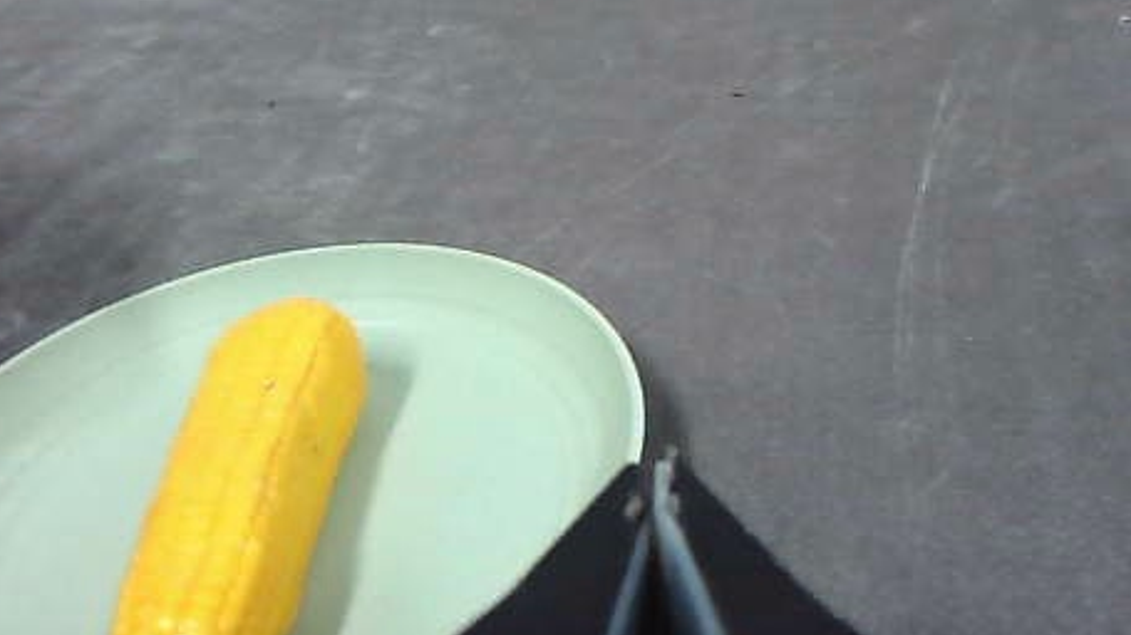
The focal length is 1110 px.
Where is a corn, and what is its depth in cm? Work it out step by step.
Pixel: (249, 489)
Endpoints: (159, 482), (317, 532)
Span in the image = √((317 − 159)² + (532 − 482)²) = 166 px
Real span ≈ 3.8 cm
Depth = focal length × real span ÷ span in the image = 1110 × 3.8 ÷ 166 = 25.4 cm
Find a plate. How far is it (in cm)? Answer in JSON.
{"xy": [489, 403], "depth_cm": 33.2}
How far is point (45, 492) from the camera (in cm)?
31.4
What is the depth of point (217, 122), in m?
0.53
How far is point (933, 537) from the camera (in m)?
0.28
